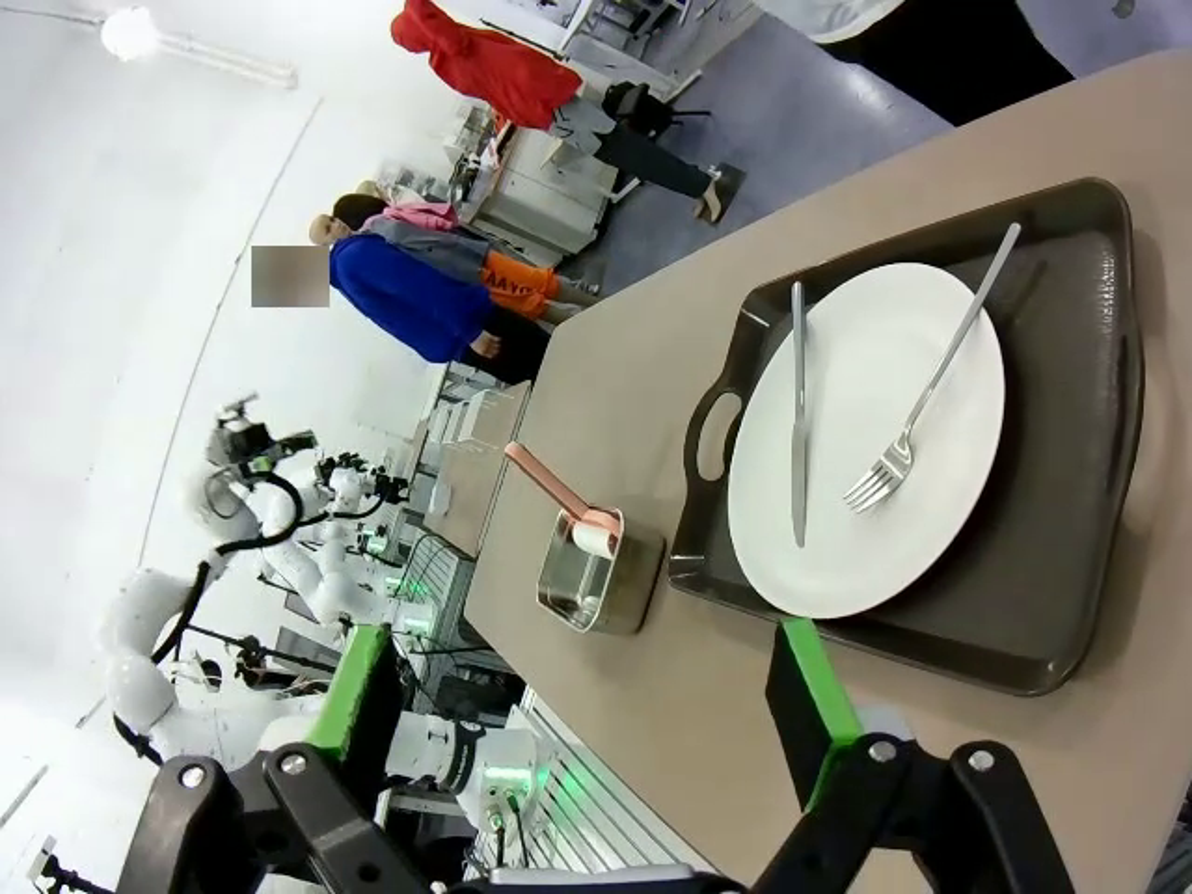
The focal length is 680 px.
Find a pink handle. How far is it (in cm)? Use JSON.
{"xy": [514, 451], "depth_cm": 68.7}
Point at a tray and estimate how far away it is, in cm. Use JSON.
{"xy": [999, 615], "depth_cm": 31.7}
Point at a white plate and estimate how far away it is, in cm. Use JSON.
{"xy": [880, 334], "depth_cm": 45.3}
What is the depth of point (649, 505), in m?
0.728
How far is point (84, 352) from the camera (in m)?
3.690
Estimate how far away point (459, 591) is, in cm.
215.9
